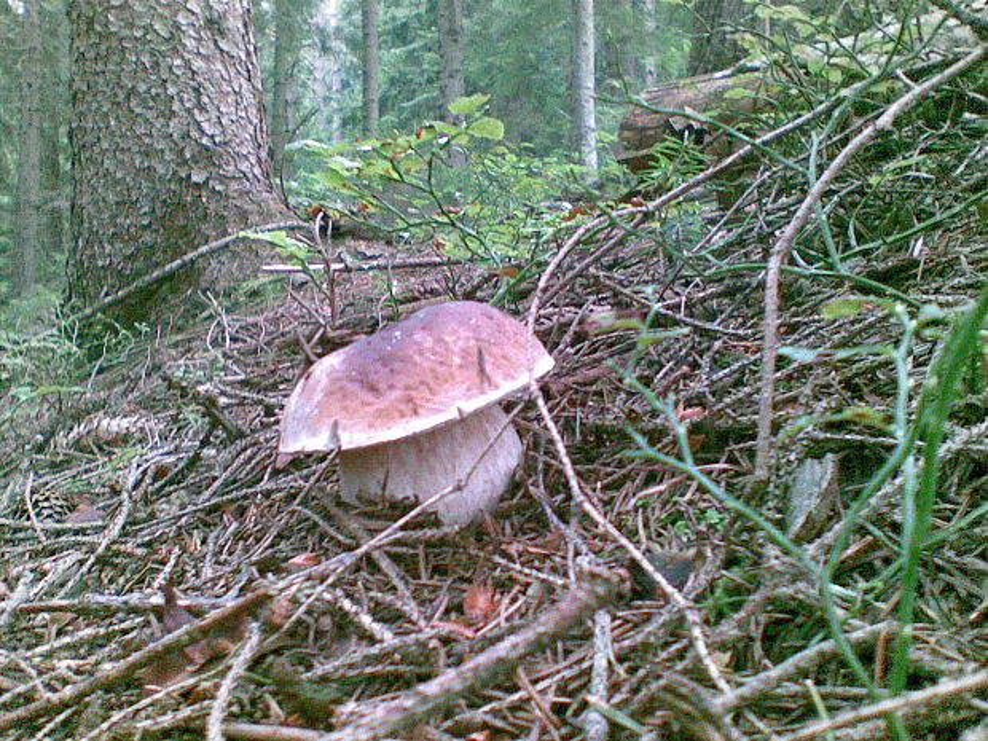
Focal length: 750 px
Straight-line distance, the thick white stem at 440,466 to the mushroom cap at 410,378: 0.049 meters.
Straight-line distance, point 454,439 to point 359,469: 0.049 meters.
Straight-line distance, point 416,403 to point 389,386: 0.016 meters.
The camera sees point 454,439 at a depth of 0.360 meters.
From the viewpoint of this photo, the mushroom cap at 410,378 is 0.335 meters away.
